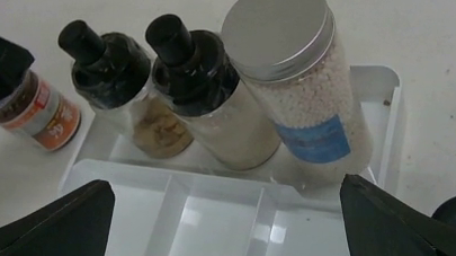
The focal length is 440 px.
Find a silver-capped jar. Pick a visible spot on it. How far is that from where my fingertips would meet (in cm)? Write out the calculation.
Where the fingertips would meet: at (225, 187), depth ≈ 14.9 cm
Silver-capped jar: at (279, 36), depth ≈ 21.8 cm
Ahead = object depth - fingertip depth = 21.8 - 14.9 = 6.9 cm
Right of the fingertips ≈ 2.4 cm
Down from the fingertips ≈ -6.5 cm
Straight-line distance = √(ahead² + right² + down²) = √(6.9² + 2.4² + (-6.5)²) = 9.8 cm
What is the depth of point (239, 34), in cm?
22.8
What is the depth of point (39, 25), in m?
0.606
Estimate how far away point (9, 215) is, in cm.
44.8
